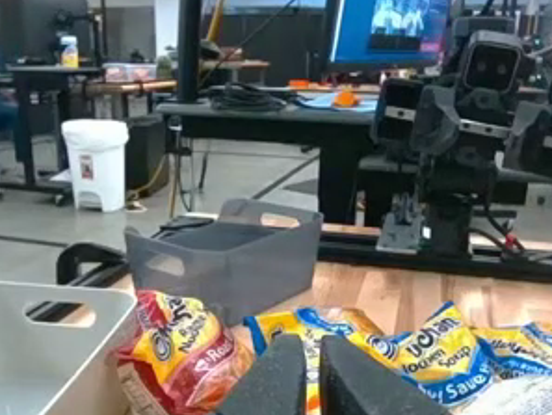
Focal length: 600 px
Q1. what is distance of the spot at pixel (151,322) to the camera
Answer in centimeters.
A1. 44.1

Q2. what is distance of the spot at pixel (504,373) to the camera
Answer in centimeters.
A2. 43.4

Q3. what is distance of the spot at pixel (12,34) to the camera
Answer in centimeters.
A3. 539.0

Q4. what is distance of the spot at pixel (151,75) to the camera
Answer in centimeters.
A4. 556.9

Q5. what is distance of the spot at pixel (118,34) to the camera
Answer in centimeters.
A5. 565.0

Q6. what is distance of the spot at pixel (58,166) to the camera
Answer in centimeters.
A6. 536.7

